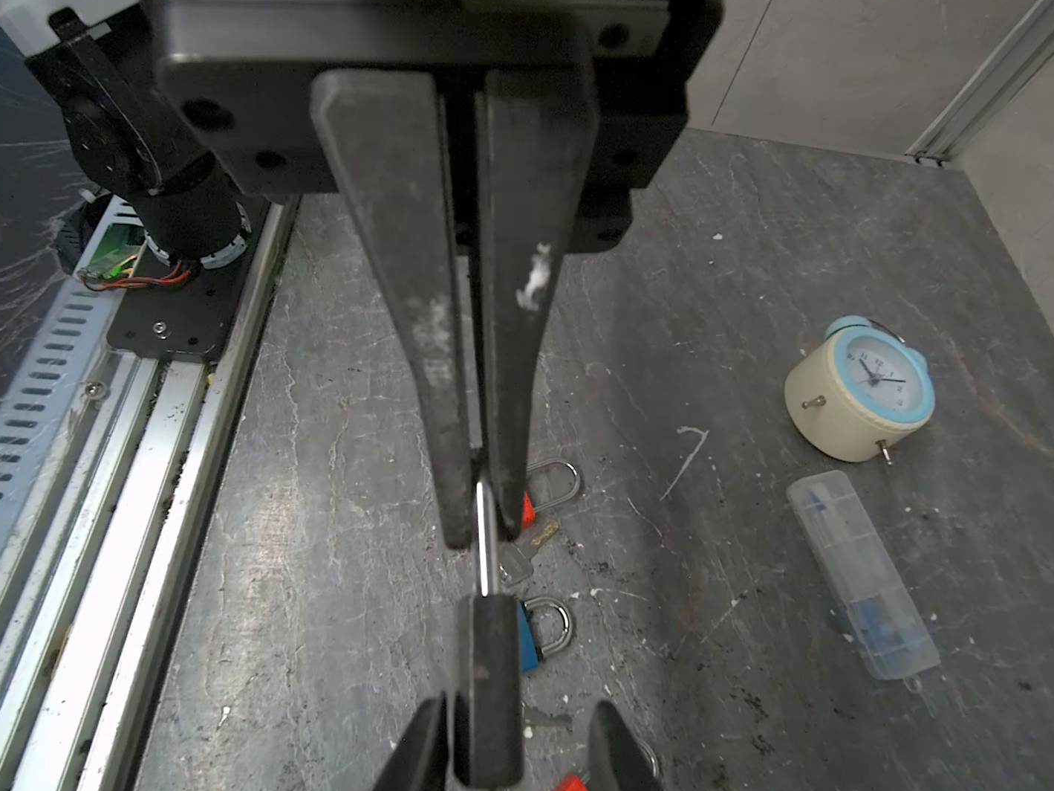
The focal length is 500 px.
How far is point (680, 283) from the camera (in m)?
0.44
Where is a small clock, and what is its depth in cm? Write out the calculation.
Location: (859, 394)
Endpoints: (817, 447), (903, 342)
Span in the image = sqrt((903 - 817)^2 + (447 - 342)^2) = 136 px
True span: about 9.5 cm
Distance = focal length * true span / span in the image = 500 * 9.5 / 136 = 34.9 cm
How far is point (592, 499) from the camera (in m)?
0.34
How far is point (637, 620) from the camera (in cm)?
31.5
